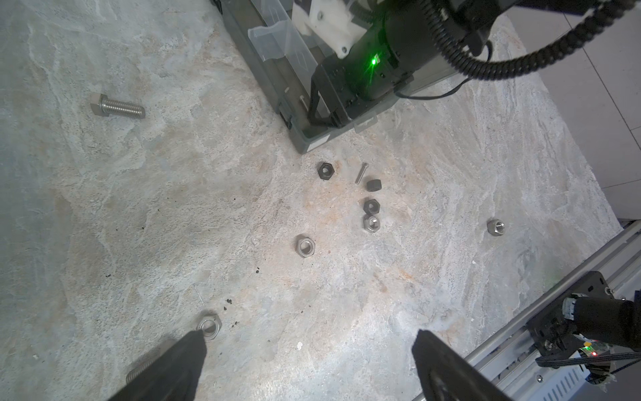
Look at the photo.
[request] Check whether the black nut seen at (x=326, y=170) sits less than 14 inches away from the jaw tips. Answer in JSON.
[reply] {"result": true}
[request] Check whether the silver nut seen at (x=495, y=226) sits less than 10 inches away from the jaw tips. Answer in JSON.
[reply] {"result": false}
